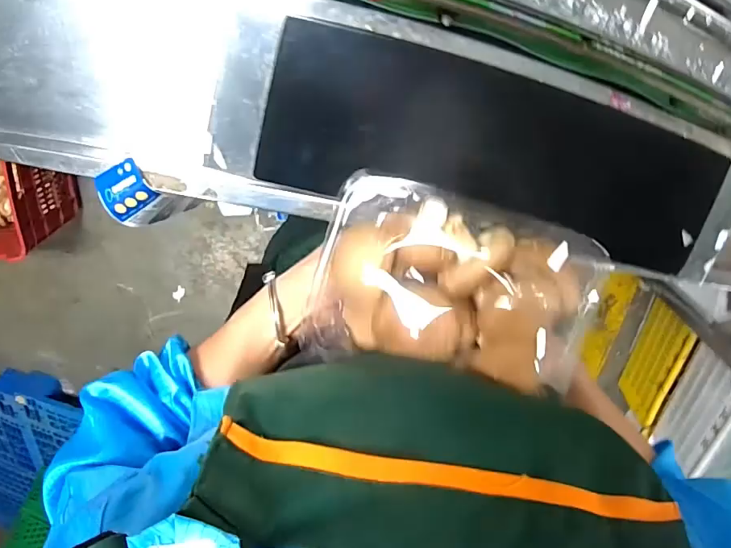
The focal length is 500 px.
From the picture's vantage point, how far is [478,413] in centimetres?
22.6

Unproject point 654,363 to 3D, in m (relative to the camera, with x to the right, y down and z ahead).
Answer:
(0.940, 0.321, 1.427)

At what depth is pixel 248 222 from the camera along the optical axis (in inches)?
54.09

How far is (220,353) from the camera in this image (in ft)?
1.154

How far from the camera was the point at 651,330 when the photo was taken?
57.58 inches

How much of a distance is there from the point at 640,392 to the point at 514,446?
1.576m

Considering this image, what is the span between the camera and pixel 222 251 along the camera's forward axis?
144.3cm

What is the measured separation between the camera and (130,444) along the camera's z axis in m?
0.285

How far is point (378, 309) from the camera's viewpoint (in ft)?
0.931

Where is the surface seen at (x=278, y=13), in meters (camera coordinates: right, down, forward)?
(-0.067, -0.178, 0.308)

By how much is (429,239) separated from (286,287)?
13.0cm

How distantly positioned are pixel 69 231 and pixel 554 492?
5.186 ft

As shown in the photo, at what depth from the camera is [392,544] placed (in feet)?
0.574

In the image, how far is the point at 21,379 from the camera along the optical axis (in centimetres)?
161.9

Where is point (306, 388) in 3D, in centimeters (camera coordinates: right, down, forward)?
(-3.0, 5.6, 23.9)
